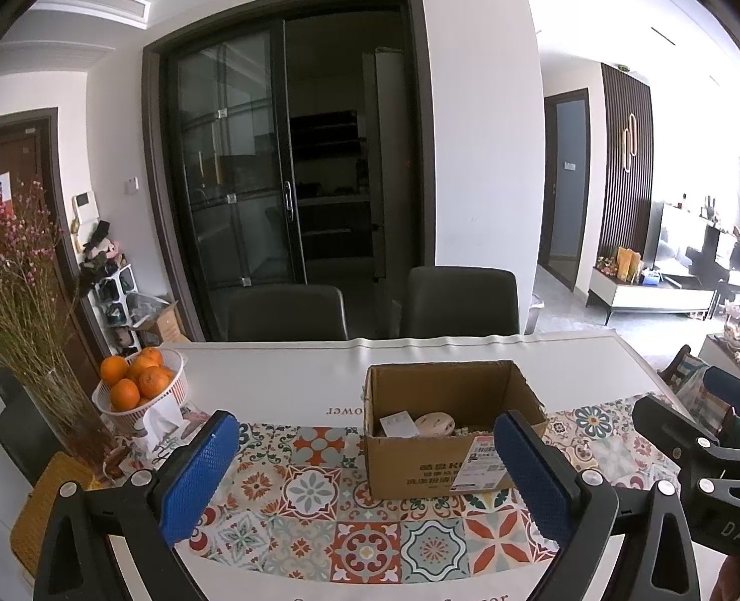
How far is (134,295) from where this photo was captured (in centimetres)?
156.8

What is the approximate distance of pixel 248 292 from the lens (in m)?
0.88

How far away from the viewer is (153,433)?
0.39m

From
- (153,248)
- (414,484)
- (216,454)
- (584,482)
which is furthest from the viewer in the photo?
(153,248)

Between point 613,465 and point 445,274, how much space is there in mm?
722

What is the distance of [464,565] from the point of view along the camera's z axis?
0.932ft

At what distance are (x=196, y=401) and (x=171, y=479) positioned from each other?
2.199 ft

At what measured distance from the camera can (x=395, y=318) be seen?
1983 millimetres

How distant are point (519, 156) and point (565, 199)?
2.45 meters

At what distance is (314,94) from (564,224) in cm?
326.8

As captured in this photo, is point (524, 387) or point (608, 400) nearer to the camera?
point (524, 387)

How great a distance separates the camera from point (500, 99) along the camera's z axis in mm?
1204

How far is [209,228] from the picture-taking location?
5.402ft

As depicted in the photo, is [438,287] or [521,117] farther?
[521,117]

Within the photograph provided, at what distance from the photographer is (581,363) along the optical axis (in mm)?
648

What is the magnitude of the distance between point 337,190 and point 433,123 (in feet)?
7.16

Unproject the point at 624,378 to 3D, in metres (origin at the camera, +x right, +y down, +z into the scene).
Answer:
(0.650, 0.181, 0.570)

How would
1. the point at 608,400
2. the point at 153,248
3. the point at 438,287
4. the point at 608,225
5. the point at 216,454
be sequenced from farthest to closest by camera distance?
the point at 608,225 → the point at 153,248 → the point at 438,287 → the point at 608,400 → the point at 216,454

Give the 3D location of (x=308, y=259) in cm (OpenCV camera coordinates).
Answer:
(-73.6, -49.5, 363.3)

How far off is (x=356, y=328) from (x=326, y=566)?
196.8cm

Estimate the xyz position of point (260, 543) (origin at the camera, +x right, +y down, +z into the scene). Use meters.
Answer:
(-0.158, 0.347, 0.322)

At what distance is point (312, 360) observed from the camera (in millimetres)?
743

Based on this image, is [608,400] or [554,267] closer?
[608,400]
